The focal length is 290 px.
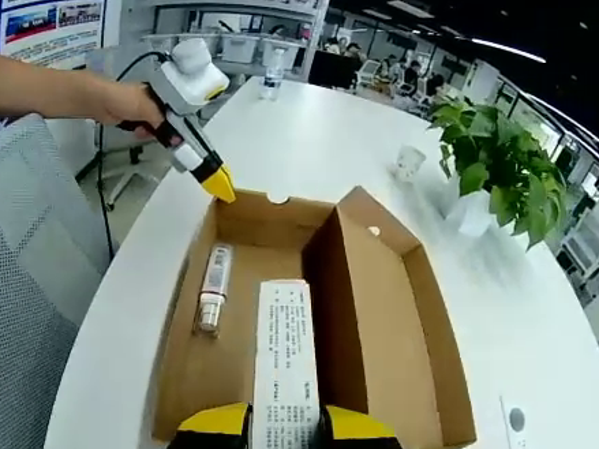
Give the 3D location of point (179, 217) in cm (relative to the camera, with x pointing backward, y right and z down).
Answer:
(-42.2, -18.5, -1.5)

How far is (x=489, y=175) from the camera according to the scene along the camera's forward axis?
1.482ft

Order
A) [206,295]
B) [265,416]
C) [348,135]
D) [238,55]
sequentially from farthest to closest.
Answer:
1. [238,55]
2. [348,135]
3. [206,295]
4. [265,416]

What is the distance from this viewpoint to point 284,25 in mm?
3247

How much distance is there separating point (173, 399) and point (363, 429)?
18.6cm

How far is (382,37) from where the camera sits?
191.71 inches

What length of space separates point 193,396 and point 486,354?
1.377 feet

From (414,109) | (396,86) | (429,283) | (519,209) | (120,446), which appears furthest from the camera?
(396,86)

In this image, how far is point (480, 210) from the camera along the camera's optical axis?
55.0 cm

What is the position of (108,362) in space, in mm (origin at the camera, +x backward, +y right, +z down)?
(-226, -200, 136)

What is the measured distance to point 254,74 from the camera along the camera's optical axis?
196.6 cm

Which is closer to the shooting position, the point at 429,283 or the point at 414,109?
the point at 429,283

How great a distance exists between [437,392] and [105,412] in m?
0.363

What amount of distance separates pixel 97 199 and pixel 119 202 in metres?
0.193

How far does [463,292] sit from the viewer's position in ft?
1.463

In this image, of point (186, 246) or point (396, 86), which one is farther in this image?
point (396, 86)

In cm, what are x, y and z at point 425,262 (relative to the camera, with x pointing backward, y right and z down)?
(-39.4, 18.5, 5.1)

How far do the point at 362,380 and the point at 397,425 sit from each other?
56mm

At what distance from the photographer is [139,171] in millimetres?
1593

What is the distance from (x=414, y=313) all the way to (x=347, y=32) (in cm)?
619.4

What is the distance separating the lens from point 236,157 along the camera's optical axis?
24.00 inches

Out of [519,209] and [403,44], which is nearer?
[519,209]

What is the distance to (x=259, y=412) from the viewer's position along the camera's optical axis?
9.2 cm
